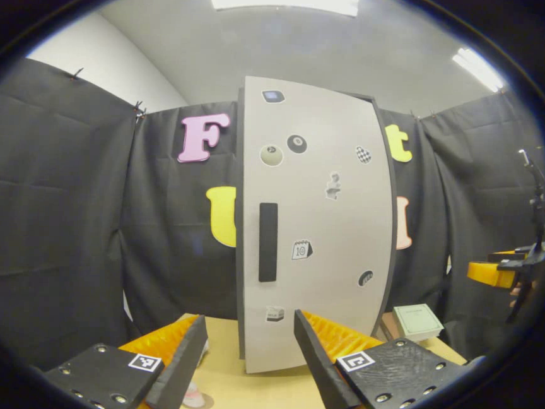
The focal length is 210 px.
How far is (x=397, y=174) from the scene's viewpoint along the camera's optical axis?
2.984ft

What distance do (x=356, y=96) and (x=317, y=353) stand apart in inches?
25.84

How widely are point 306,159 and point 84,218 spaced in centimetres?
98.2

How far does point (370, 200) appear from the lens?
0.45 meters

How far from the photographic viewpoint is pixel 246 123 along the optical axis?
0.46 metres

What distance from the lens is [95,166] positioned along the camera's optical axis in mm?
718

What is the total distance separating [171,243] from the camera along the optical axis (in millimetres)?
900

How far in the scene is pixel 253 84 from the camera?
0.47 metres

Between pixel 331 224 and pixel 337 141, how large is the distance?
0.23m

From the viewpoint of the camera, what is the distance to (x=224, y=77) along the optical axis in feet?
6.70

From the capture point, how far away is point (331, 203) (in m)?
0.45

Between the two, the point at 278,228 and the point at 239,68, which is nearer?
the point at 278,228

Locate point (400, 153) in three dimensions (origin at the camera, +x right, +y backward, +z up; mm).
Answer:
(714, -925, 323)

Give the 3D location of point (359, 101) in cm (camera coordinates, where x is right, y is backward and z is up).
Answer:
(26.3, -48.2, 34.3)

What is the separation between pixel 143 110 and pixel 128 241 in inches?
41.29

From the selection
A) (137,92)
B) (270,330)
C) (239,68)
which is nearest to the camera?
(270,330)

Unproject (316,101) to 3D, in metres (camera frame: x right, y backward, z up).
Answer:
(0.128, -0.475, 0.315)

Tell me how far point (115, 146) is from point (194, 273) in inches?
36.95

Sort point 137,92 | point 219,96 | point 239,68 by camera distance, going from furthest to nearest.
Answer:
point 219,96 → point 239,68 → point 137,92

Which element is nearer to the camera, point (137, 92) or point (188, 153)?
point (188, 153)

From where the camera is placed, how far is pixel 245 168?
446mm

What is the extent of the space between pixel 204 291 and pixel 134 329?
23.62 inches

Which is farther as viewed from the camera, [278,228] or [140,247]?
[140,247]
